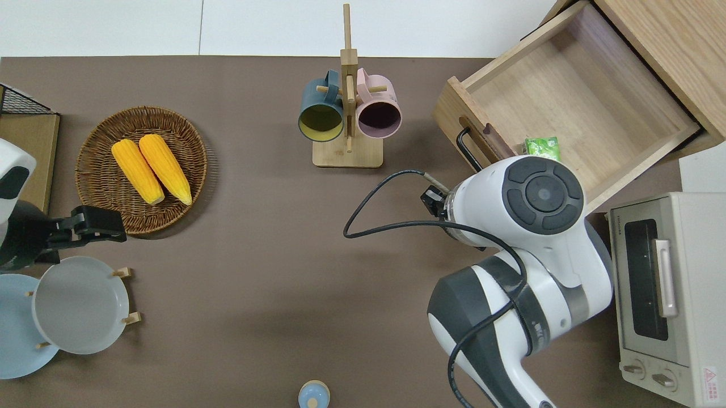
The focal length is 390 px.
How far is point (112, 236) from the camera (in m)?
0.481
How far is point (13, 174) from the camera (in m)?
0.344
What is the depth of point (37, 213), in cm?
40.2
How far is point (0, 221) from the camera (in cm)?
34.4
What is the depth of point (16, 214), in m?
0.374
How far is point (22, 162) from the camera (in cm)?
34.8
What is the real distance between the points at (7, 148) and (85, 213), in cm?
10.1
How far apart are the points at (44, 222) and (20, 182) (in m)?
0.067
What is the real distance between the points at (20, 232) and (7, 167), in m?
0.070
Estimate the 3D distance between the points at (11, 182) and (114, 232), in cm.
13.5
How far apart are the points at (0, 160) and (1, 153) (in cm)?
0.7
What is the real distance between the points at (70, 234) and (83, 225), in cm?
2.8
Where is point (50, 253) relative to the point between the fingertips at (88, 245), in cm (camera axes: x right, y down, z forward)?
-4.0, 1.0, -1.3
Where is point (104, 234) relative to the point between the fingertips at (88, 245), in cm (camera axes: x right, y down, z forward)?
5.2, -1.7, -4.8
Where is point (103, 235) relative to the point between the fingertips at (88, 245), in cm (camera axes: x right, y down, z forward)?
5.2, -1.7, -4.9
